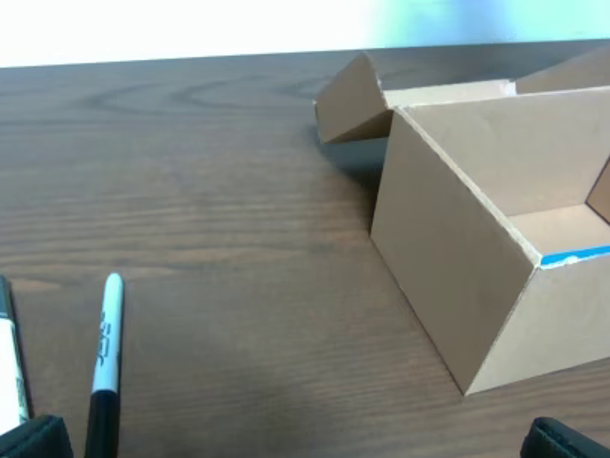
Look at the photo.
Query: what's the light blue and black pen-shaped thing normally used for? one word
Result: Writing
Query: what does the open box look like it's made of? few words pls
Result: Thin brown cardboard
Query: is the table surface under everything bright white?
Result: No, it's dark brown woodgrain
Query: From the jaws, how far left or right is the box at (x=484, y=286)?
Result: 92 millimetres to the right
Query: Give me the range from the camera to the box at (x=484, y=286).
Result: 230 millimetres
